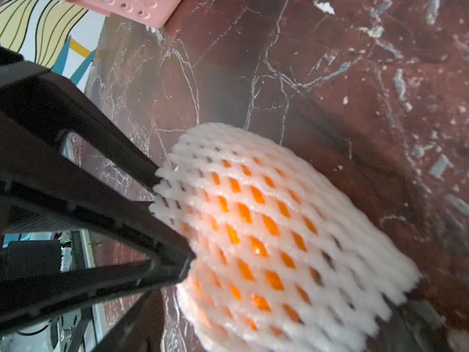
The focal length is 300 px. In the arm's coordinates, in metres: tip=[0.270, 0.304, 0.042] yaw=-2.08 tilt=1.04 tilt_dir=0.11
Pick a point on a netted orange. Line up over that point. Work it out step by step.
Netted orange: pixel (263, 242)
Going straight down, the gripper lands at: (269, 306)
Offset right in the image ≈ 0.001 m
Offset up in the image ≈ 0.018 m
Image right, in the arm's axes = (cos(yaw), sin(yaw)) = (cos(-2.08), sin(-2.08)) = (-0.487, -0.873)
Image up, in the arm's axes = (-sin(yaw), cos(yaw)) = (0.873, -0.487)
Move = offset right · image right + offset up · image up = 0.001 · (-0.487, -0.873) + 0.018 · (0.873, -0.487) = (0.015, -0.010) m
New position = tip + move = (0.270, 0.304) + (0.015, -0.010) = (0.285, 0.294) m
Length of the move = √(0.015² + (-0.010)²) = 0.018 m
Lined up already (within 0.02 m)? 0.018 < 0.02, so yes
